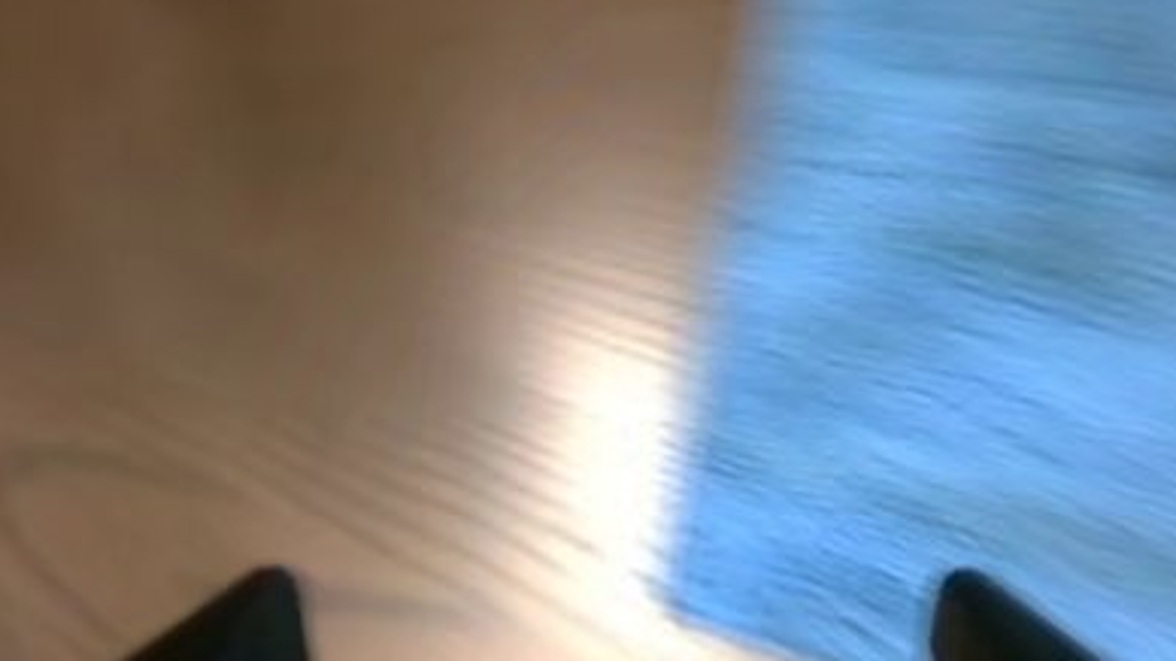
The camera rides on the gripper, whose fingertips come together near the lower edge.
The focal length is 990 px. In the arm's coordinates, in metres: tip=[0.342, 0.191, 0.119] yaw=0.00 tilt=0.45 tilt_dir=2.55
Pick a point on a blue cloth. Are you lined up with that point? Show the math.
Blue cloth: at (1150, 344)
Going straight down, the gripper lands at: (834, 342)
Error right in the image ~ 0.060 m
Error up in the image ~ 0.006 m
Image right, in the arm's axes = (cos(yaw), sin(yaw)) = (cos(0.00), sin(0.00)) = (1.000, 0.000)
Image up, in the arm's axes = (-sin(yaw), cos(yaw)) = (0.000, 1.000)
Move = error right * image right + error up * image up = 0.060 * (1.000, 0.000) + 0.006 * (0.000, 1.000) = (0.060, 0.006) m
Target = tip + move = (0.342, 0.191) + (0.060, 0.006) = (0.402, 0.197) m
Distance to move = sqrt(0.060**2 + 0.006**2) = 0.060 m
Lined up (within 0.02 m)? 0.060 >= 0.02, so no
